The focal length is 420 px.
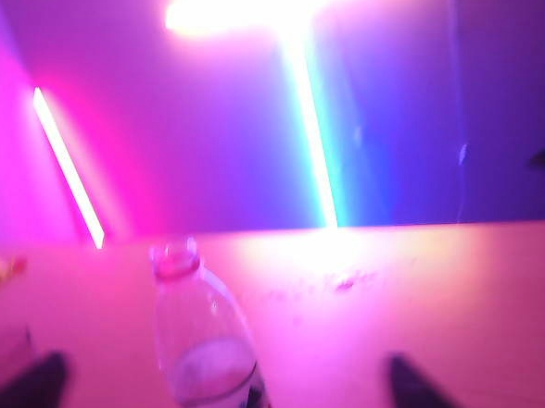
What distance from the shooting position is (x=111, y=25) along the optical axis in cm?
203.6

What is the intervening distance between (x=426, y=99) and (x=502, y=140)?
1.122ft

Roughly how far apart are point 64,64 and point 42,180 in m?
0.649

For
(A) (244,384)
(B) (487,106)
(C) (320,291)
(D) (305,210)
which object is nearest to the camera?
(A) (244,384)

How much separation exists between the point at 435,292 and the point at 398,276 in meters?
0.067

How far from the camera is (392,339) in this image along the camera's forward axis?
48.5 centimetres

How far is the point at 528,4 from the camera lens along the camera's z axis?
4.897 ft

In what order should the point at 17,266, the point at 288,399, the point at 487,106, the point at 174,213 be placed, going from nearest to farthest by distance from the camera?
the point at 288,399 → the point at 17,266 → the point at 487,106 → the point at 174,213

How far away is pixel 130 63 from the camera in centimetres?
208.0

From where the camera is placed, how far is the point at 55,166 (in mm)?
2428

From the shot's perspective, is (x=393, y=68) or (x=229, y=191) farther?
(x=229, y=191)

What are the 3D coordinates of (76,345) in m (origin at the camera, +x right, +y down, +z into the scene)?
(-0.288, 0.208, 0.620)

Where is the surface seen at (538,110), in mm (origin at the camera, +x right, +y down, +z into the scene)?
(1016, -357, 1623)

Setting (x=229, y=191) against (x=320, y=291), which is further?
(x=229, y=191)

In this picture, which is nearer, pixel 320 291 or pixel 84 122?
pixel 320 291

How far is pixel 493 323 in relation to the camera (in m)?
0.475

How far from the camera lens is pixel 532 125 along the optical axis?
1653mm

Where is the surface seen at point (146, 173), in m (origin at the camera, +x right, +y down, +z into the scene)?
(-0.686, -0.167, 2.298)

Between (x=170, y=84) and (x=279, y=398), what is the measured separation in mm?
1866

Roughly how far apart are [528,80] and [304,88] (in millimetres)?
861

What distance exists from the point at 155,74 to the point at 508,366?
199.6cm

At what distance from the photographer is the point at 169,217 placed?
2372mm

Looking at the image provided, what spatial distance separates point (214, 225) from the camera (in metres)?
2.296
